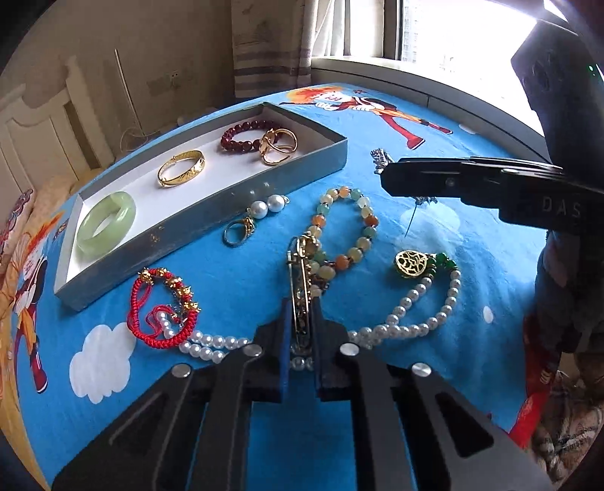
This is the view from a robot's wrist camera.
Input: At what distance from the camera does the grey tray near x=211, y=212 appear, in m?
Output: 0.158 m.
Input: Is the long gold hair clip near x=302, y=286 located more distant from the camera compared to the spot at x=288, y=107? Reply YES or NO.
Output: NO
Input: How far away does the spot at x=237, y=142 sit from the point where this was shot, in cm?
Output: Estimated at 24.1 cm.
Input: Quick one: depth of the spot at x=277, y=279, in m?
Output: About 0.145 m.
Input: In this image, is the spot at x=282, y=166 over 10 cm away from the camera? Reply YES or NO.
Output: YES
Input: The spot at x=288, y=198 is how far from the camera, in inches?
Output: It's roughly 7.5 in from the lens.
